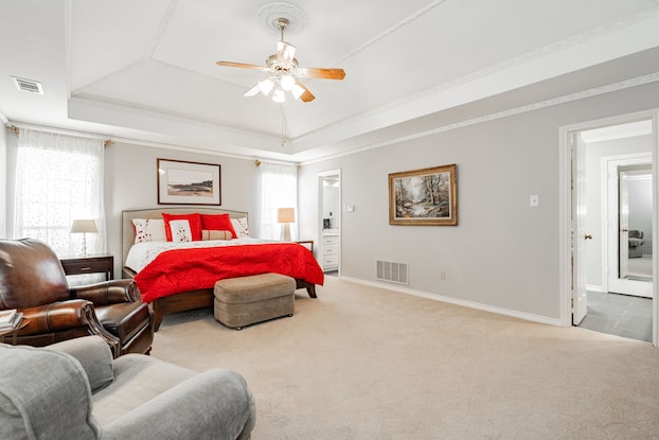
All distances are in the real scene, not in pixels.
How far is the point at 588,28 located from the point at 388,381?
320cm

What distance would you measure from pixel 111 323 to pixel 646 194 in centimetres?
799

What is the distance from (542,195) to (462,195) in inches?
36.3

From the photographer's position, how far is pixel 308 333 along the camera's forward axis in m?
3.19

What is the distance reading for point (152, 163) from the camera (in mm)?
5276

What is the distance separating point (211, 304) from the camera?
367 cm

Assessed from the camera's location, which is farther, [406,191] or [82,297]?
[406,191]

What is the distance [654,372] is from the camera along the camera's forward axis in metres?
2.37

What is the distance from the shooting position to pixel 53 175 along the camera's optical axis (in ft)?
14.5

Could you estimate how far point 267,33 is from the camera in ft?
10.6

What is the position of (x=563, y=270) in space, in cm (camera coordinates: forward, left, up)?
(337, -240, -52)

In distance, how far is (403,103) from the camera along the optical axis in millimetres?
4189

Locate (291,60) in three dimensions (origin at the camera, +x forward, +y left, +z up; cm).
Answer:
(274, 32, 133)

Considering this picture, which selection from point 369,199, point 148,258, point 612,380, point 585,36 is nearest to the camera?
point 612,380

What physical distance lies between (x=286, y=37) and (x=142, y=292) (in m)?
2.96

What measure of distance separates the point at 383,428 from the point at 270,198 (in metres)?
5.31

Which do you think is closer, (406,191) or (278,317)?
(278,317)

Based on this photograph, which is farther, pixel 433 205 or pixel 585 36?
pixel 433 205

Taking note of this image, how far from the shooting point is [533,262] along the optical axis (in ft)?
11.8

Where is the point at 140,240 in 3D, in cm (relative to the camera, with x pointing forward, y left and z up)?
(489, 282, -30)

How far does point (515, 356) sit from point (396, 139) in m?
3.36

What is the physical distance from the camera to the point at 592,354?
2.69m

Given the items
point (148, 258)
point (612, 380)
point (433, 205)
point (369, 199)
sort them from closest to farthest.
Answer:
point (612, 380) → point (148, 258) → point (433, 205) → point (369, 199)
